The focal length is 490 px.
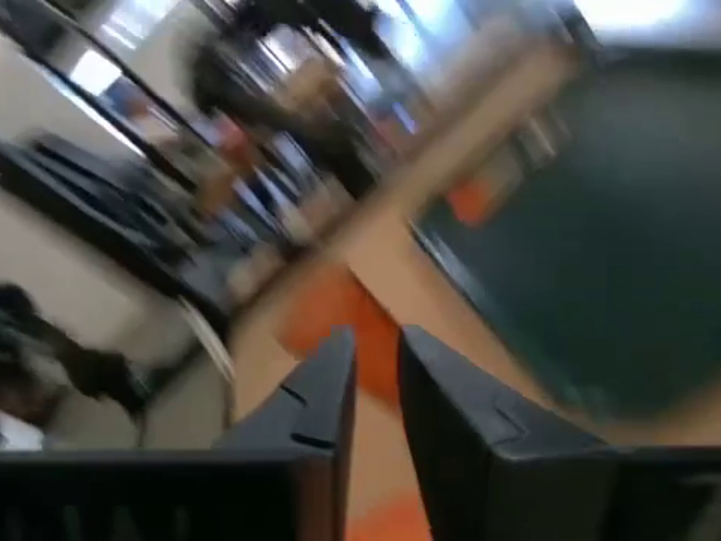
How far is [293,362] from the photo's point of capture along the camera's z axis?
0.718 m

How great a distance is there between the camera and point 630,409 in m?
0.359

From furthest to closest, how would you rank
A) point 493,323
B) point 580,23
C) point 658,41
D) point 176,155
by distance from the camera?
point 176,155, point 580,23, point 658,41, point 493,323

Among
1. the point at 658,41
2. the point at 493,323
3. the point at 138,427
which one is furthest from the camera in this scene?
the point at 138,427

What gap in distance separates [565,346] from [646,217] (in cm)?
14.8

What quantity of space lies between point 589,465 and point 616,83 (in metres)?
0.700

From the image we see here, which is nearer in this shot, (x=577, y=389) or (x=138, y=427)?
(x=577, y=389)

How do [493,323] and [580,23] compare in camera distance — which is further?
[580,23]

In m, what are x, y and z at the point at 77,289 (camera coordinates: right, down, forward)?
(-2.116, 0.140, 3.544)

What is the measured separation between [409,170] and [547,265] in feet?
1.295

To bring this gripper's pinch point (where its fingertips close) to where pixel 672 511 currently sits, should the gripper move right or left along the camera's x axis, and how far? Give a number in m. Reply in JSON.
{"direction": "right", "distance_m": 0.017}

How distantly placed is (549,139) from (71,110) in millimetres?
3511

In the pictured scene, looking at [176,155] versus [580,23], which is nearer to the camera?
[580,23]

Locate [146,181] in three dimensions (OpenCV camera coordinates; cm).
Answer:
(-100.8, -42.0, 224.7)

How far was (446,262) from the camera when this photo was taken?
62.0 cm

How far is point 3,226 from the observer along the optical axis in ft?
10.629

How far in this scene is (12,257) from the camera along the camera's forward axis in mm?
3324

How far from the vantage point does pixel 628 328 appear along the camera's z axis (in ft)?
1.313

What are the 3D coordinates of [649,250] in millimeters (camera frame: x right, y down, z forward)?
(252, -18, 433)

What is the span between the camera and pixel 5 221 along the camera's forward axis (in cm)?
323.2

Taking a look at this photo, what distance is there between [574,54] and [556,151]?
0.207 metres

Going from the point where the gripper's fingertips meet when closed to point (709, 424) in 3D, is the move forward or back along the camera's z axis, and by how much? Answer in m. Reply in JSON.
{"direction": "forward", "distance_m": 0.211}

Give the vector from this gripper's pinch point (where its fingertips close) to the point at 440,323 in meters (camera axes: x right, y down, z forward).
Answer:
(0.084, 0.043, 0.450)

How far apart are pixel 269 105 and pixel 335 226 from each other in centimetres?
24.9

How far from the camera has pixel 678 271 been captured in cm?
40.3

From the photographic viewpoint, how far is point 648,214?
18.08 inches

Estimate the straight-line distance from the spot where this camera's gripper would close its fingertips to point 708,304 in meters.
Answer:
0.363
